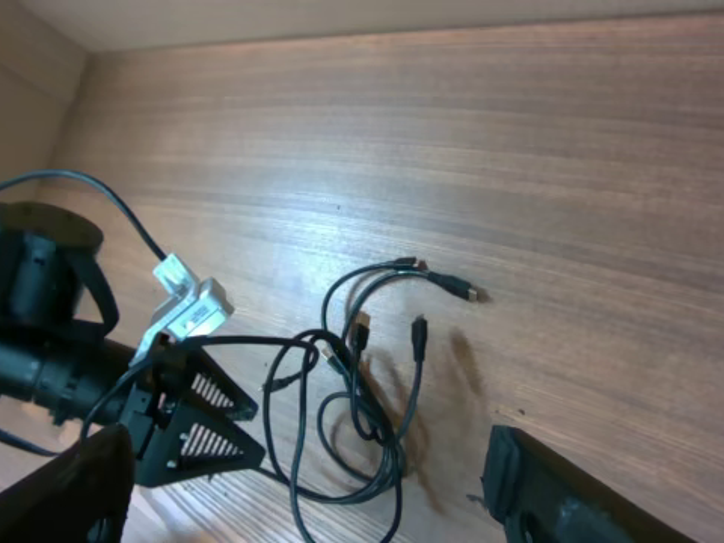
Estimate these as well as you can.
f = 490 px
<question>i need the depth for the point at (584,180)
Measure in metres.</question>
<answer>0.452 m</answer>
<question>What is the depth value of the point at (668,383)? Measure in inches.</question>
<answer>15.4 in</answer>
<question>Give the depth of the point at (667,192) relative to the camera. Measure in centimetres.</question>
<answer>42.2 cm</answer>
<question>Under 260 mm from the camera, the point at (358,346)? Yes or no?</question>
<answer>no</answer>
